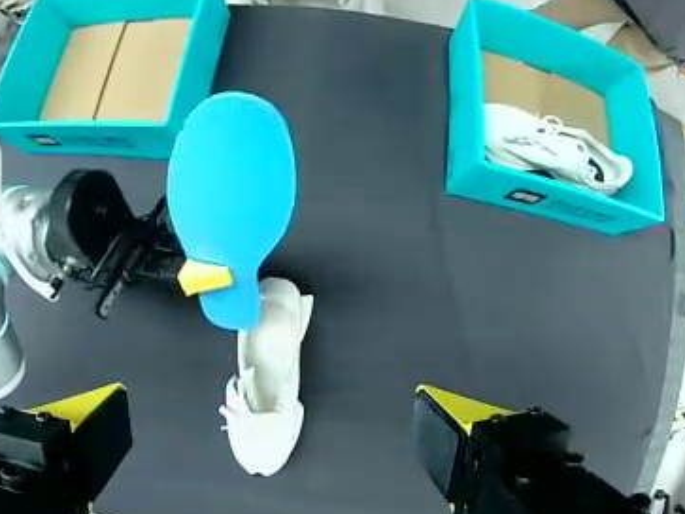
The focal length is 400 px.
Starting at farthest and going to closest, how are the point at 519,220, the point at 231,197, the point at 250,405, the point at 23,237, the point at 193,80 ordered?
the point at 519,220 > the point at 193,80 > the point at 250,405 > the point at 23,237 > the point at 231,197

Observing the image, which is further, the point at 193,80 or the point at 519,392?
the point at 519,392

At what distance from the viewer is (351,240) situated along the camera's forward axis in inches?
23.24

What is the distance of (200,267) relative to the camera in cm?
30.0

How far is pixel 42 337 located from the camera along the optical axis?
535mm

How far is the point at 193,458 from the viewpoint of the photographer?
53.8 cm

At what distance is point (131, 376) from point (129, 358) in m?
0.031

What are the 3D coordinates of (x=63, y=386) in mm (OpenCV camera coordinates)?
(-468, 230, 530)

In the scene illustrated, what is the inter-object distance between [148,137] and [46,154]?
290mm

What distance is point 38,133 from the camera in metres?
0.464

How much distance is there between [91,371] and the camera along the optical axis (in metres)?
0.539

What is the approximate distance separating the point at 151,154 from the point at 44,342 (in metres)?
0.386

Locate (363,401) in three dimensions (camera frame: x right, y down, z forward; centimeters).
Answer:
(3.6, 21.5, 56.9)

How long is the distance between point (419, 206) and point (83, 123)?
0.510 m

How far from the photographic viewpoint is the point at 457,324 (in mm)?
590

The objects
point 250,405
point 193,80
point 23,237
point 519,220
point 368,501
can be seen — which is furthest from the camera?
point 519,220

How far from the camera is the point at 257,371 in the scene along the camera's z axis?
0.470 meters

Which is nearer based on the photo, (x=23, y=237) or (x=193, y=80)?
(x=23, y=237)

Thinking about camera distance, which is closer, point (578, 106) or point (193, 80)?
point (193, 80)

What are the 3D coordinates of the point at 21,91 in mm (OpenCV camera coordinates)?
(-568, -306, 497)

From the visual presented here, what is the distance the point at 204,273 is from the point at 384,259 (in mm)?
338

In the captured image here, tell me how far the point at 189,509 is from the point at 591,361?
0.740 metres

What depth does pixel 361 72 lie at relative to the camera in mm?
618
